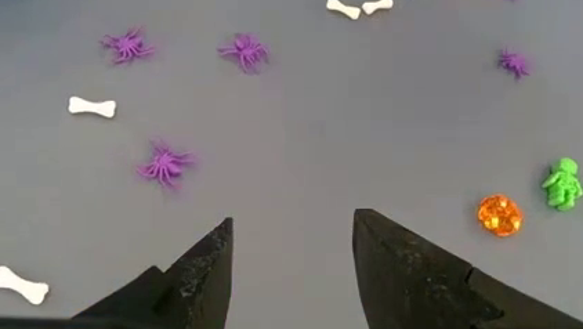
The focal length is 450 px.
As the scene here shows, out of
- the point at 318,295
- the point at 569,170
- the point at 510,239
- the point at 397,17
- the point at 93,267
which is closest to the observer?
the point at 93,267

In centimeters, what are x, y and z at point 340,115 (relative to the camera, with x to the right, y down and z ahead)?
(3.0, -3.1, 28.5)

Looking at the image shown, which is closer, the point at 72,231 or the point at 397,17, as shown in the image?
the point at 72,231

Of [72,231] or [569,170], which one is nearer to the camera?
[72,231]

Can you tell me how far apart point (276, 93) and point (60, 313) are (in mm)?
171

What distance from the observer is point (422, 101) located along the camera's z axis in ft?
1.014

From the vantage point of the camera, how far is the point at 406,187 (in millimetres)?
273

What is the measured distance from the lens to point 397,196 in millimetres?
268

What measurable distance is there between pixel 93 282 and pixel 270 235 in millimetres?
89

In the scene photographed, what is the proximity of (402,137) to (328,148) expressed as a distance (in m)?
0.052

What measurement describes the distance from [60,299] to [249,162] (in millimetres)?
117

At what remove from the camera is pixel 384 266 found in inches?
3.38

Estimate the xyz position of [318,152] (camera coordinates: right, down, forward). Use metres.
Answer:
(0.015, -0.007, 0.267)

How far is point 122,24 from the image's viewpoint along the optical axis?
27.4 cm

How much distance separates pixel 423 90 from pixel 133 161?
198mm

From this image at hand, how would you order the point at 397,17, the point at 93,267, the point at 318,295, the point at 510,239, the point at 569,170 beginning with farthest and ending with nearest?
the point at 397,17 → the point at 569,170 → the point at 510,239 → the point at 318,295 → the point at 93,267

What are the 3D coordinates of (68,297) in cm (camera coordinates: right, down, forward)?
(-10.1, 6.1, 19.3)

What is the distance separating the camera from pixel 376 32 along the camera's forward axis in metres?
0.330

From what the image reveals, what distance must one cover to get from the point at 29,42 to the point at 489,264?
0.296 meters

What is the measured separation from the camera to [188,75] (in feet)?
0.880

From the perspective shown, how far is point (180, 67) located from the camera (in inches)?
10.64

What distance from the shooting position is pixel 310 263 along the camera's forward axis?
0.234m

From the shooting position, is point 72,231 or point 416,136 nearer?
point 72,231
